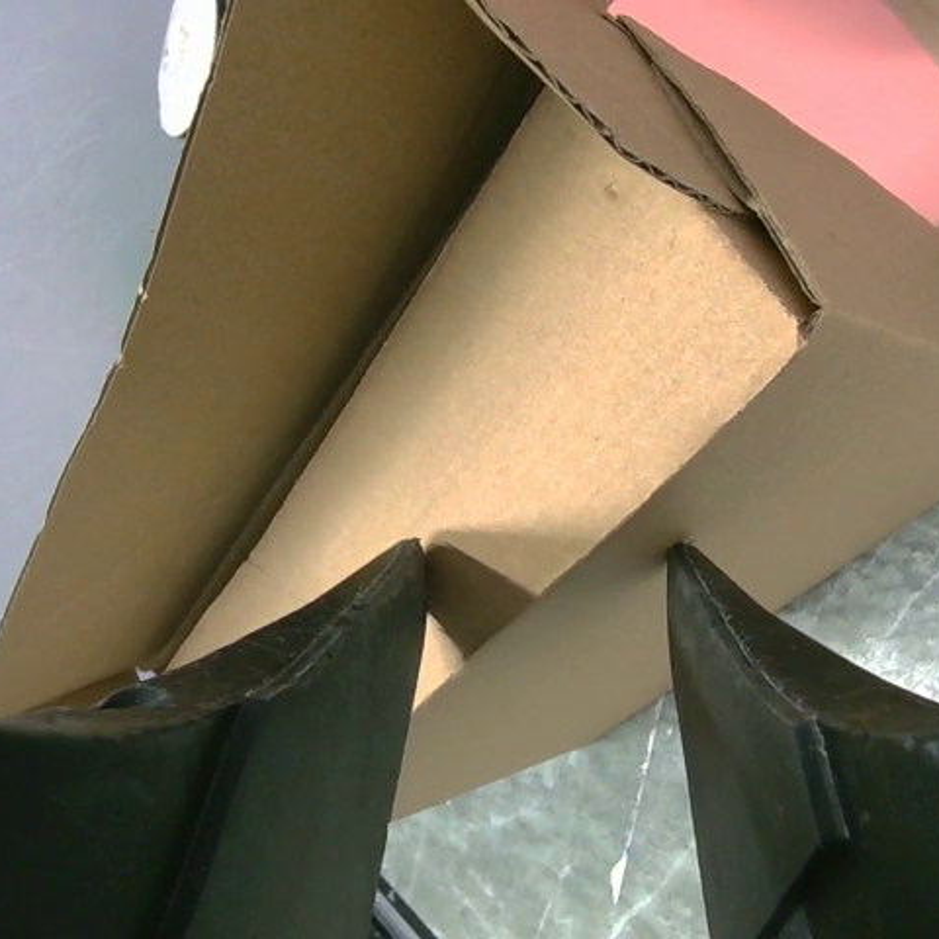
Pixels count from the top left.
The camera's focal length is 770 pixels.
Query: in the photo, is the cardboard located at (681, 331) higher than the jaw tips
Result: Yes.
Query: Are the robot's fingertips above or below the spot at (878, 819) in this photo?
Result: In the photo, the robot's fingertips are above the spot at (878, 819).
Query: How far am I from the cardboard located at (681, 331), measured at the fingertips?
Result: 5.6 cm, roughly.
